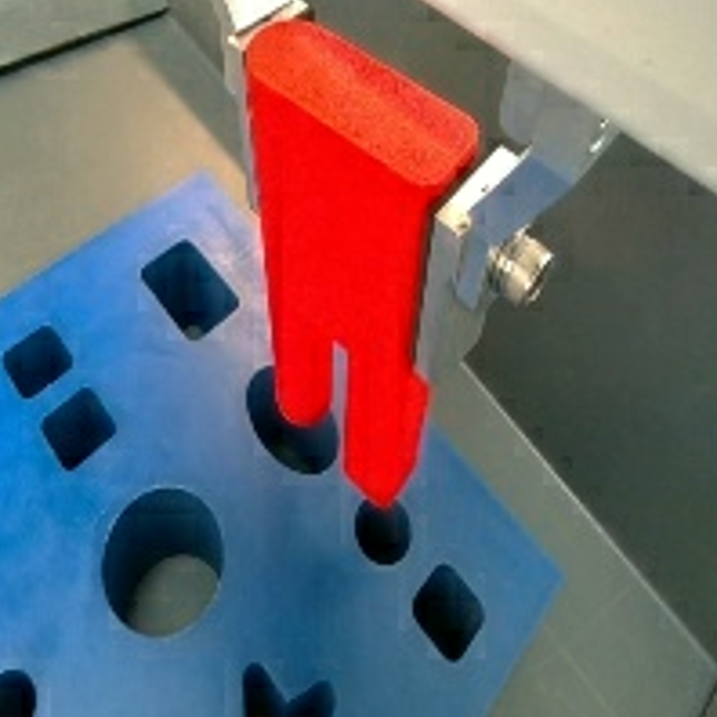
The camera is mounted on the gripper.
How far does the point at (251, 392) lie from the point of view of this shot? No need to be exact.
About 25 cm.
Estimate depth: the point at (88, 146). No need to be exact.
About 36 cm.
what is distance between the point at (88, 146) and the point at (418, 689)
No need to be exact.
About 32 cm.
Quick one: the point at (320, 248) or the point at (418, 689), which is farther out from the camera?
The point at (418, 689).
In the actual world, the point at (320, 248) is how far from the point at (208, 229)? No need to be exact.
About 17 cm.
what depth is the point at (208, 229) at
No need to be exact.
About 28 cm.
